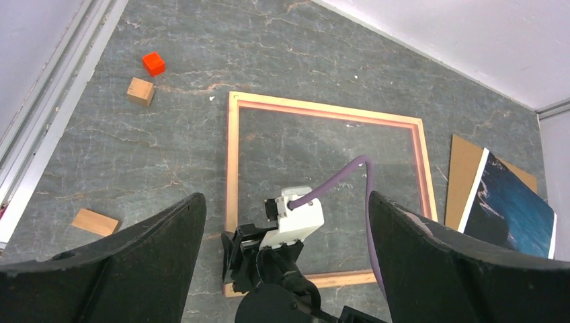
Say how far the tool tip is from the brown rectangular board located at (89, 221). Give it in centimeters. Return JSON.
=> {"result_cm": 35.9}
